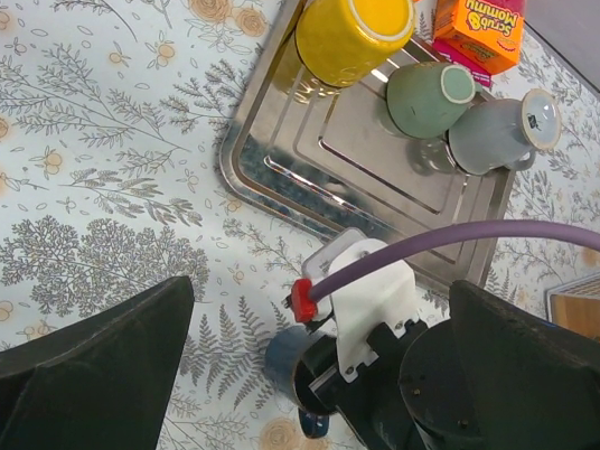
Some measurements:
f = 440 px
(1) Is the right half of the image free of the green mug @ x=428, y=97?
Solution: no
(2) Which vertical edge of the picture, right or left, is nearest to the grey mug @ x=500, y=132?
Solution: right
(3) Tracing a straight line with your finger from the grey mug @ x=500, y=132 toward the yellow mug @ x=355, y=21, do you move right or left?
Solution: left
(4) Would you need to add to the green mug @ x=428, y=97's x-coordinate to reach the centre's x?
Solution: no
